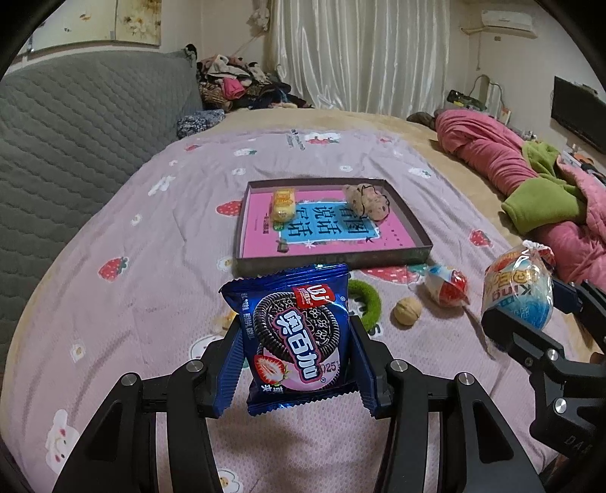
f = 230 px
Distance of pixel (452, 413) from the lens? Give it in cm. 5.4 centimeters
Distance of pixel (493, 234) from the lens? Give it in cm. 39.7 centimeters
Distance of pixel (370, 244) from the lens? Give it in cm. 37.2 centimeters
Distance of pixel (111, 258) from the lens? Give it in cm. 31.9 centimeters
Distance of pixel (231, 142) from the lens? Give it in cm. 72.4 centimeters
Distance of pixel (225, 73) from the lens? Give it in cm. 134.3 centimeters
